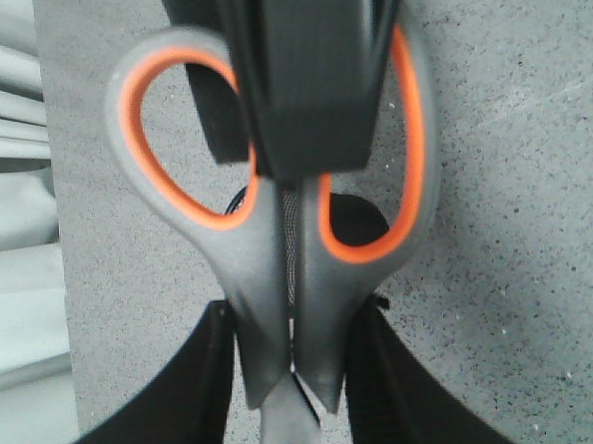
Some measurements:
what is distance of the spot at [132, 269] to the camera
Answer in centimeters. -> 51.7
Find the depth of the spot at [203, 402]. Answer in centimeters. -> 7.5
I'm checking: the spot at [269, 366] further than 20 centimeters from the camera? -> No.
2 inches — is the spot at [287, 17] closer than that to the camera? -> No.
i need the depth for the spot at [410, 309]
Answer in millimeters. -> 356
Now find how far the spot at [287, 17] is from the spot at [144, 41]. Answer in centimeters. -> 4.7
